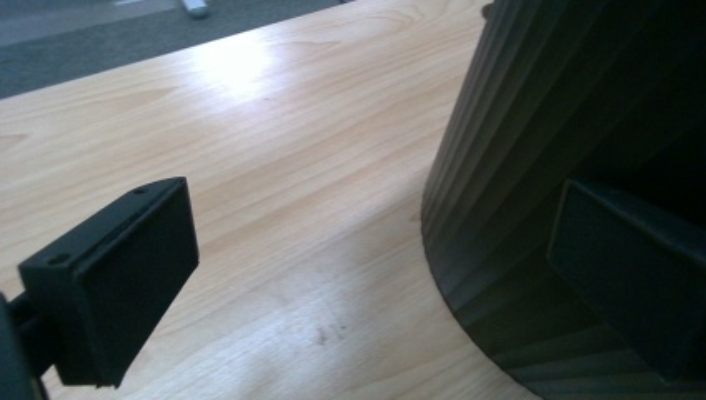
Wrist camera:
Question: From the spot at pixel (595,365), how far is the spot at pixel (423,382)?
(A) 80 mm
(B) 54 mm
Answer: (A) 80 mm

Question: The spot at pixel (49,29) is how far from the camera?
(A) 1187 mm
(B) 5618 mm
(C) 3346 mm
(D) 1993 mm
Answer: (A) 1187 mm

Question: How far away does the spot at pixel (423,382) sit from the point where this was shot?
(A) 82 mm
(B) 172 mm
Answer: (B) 172 mm

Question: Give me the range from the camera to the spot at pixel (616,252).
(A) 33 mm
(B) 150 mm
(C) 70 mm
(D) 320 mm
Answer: (C) 70 mm

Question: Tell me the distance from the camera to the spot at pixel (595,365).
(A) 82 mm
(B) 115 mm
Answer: (B) 115 mm

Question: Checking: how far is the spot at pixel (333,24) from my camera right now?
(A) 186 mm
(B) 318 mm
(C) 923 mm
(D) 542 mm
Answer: (B) 318 mm

